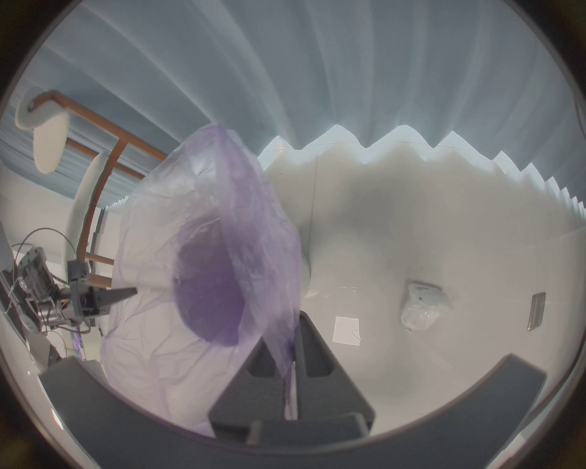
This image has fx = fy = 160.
- camera range to the spot at (x=287, y=179): 49.1 cm.
- the spot at (x=224, y=120) range from camera: 35.1 cm.
- deeper object, the spot at (x=331, y=134) vs the spot at (x=255, y=113): The spot at (x=331, y=134).
- the spot at (x=354, y=280)–the spot at (x=331, y=134) distance: 45.9 cm.
- viewer distance to the spot at (x=354, y=280): 36.0 cm.
- distance camera to the spot at (x=415, y=183): 35.2 cm.
